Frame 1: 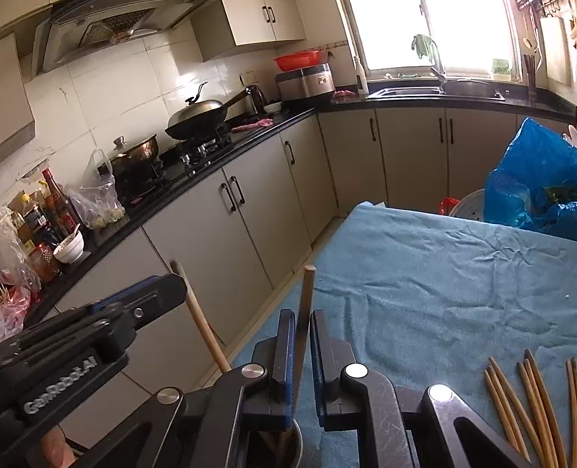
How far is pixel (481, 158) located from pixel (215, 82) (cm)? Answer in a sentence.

Pixel (215, 82) lies at a distance from pixel (481, 158) of about 158.6 cm.

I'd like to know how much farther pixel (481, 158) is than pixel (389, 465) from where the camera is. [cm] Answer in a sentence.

The difference in camera distance, pixel (481, 158) minus pixel (389, 465), is 101.0 cm.

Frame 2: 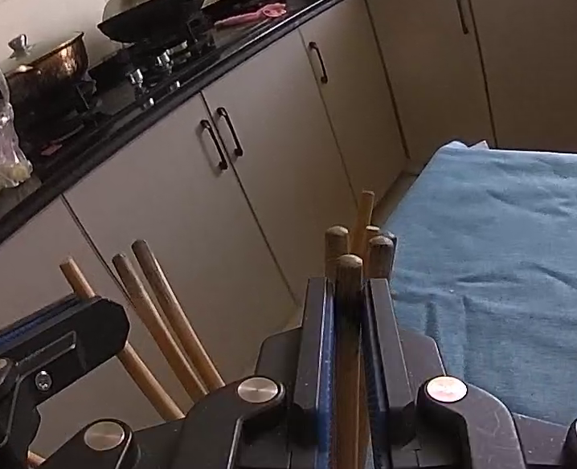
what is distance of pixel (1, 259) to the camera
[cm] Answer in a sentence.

The range from the camera to pixel (1, 259) is 75.0 cm.

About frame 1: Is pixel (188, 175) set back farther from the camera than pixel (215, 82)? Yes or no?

No

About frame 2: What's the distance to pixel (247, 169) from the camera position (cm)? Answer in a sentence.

From the look of it, pixel (247, 169) is 118.4 cm from the camera.

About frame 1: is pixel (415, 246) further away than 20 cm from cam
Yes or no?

Yes

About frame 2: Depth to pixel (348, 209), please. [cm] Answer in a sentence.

Measured from the camera, pixel (348, 209) is 155.8 cm away.

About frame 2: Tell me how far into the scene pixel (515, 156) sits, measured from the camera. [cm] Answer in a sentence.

The image puts pixel (515, 156) at a depth of 49.7 cm.

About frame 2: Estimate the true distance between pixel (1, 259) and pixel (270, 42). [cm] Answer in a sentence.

The direct distance between pixel (1, 259) and pixel (270, 42) works out to 81.7 cm.

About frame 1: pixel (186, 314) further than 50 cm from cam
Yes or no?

Yes

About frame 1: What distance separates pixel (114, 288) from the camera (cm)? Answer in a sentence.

The camera is separated from pixel (114, 288) by 71.3 cm.

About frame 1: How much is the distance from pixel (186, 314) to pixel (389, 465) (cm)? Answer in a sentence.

Pixel (186, 314) and pixel (389, 465) sit about 103.7 cm from each other.

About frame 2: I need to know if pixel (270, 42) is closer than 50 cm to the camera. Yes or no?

No

